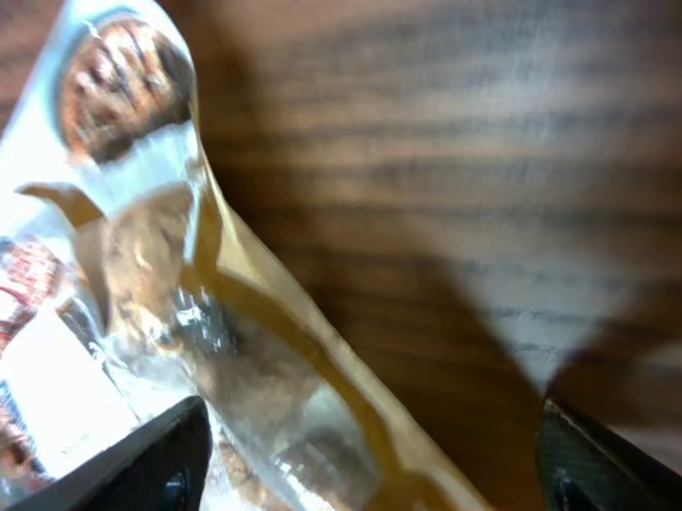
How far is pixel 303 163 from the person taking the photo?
0.10 meters

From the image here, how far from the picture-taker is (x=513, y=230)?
84 millimetres

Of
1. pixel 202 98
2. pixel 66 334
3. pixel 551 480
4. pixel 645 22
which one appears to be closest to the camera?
pixel 645 22

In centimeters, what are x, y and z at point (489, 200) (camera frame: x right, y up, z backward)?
(2.8, 1.0, -8.4)

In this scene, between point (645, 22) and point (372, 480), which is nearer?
point (645, 22)

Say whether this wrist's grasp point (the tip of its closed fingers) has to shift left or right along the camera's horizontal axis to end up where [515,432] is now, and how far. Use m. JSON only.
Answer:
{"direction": "right", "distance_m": 0.034}

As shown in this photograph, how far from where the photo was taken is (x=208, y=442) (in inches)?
3.83

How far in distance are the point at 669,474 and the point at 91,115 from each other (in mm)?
129

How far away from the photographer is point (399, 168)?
0.09 meters

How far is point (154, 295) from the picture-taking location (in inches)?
4.36

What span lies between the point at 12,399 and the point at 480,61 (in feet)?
0.52

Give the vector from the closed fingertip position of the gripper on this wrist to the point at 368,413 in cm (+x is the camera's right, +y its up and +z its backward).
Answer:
(0.1, -0.4, -1.8)

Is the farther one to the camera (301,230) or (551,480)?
(301,230)

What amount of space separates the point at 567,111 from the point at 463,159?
19mm

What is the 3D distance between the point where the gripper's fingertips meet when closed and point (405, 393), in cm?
2.2

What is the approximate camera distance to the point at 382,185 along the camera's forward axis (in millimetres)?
93

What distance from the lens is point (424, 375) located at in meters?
0.11

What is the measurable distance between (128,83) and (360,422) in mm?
94

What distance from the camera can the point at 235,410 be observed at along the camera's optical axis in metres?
0.11

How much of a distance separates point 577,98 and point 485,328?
48mm

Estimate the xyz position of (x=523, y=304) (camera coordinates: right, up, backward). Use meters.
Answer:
(0.036, -0.010, -0.089)

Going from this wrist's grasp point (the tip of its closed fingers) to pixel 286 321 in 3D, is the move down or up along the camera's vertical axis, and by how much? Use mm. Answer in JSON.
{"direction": "up", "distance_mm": 19}

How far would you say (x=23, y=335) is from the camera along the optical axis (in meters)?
0.13

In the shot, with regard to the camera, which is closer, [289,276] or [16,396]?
[289,276]

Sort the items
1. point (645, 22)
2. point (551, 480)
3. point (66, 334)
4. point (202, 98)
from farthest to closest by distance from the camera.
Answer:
point (66, 334)
point (202, 98)
point (551, 480)
point (645, 22)

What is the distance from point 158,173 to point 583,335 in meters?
0.10

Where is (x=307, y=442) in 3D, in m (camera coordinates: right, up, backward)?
(-0.008, -0.046, -0.113)
